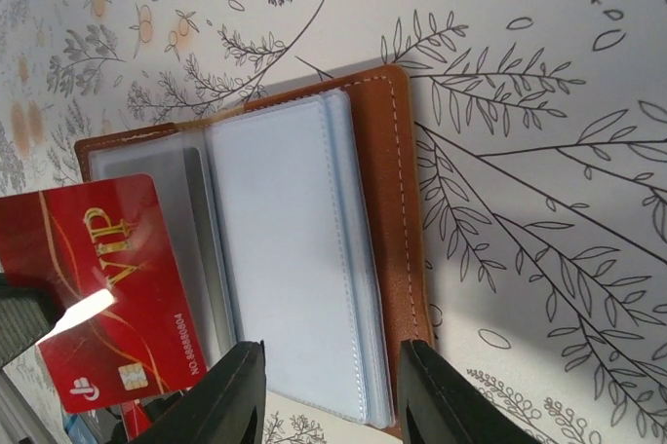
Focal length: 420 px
Query: Measuring sideways from the red credit card seen at <78, 235>, which edge of the frame, right or left, could a ruler reach in the shortest distance?
Result: Left.
Query: If this photo were flipped top-to-bottom, on which side of centre would the patterned cloth seen at <574, 73> be: right or left?
Result: Right.
Query: Sliding the camera sideways to get the red credit card seen at <78, 235> out of the shot quickest, which way should it move, left or right?
Result: Right.
